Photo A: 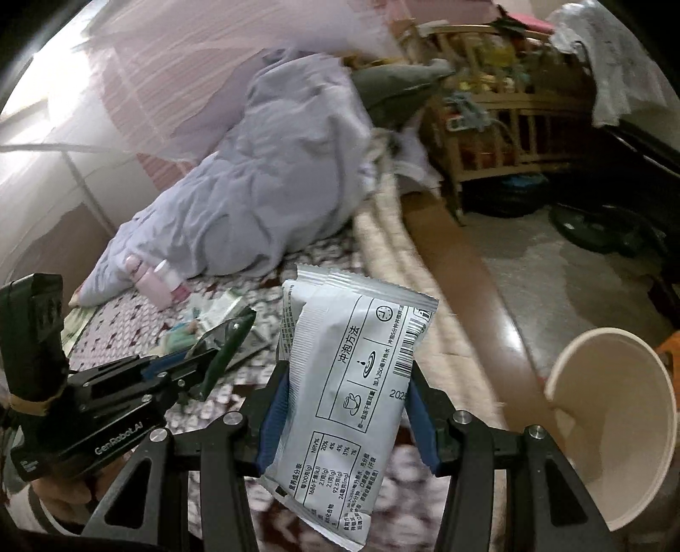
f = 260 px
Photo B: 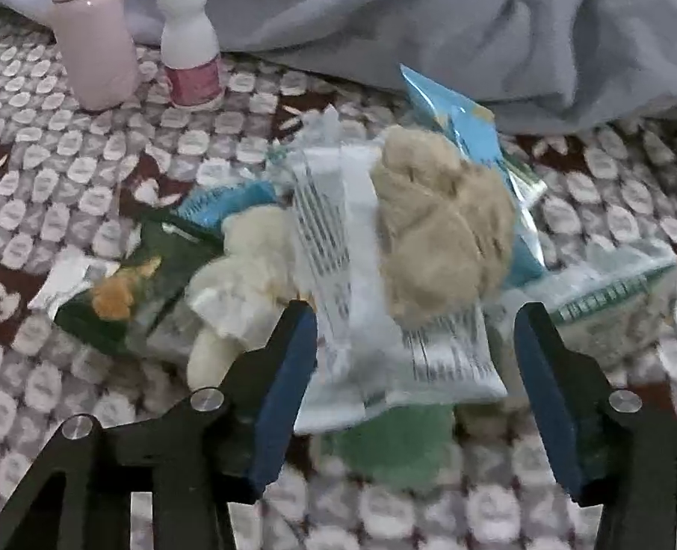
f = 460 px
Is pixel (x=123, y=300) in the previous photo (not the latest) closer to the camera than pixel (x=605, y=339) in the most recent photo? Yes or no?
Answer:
No.
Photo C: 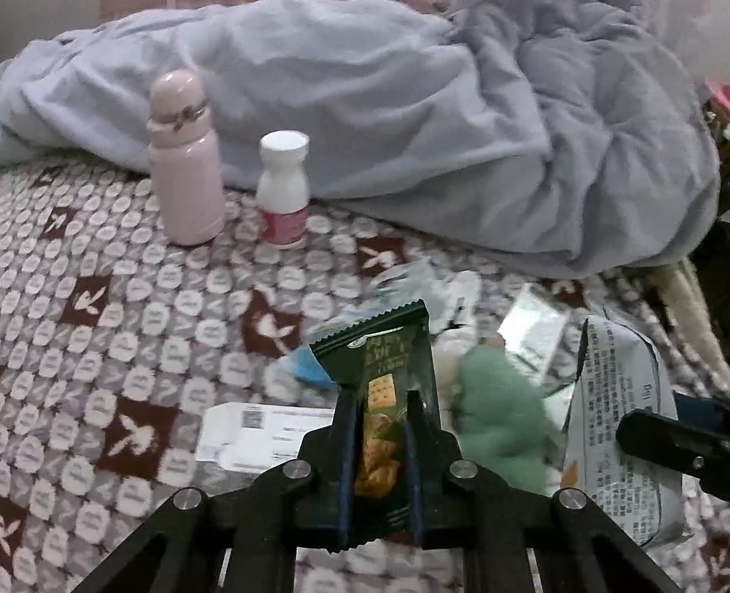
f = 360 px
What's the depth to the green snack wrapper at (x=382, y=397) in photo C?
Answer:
About 0.111 m.
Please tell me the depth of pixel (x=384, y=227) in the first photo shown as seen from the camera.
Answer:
About 0.296 m.
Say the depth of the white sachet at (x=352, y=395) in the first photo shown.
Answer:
About 0.095 m.
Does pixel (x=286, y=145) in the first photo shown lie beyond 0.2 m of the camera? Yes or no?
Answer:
Yes.
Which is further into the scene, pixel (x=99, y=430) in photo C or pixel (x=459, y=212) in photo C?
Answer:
Pixel (x=459, y=212) in photo C.
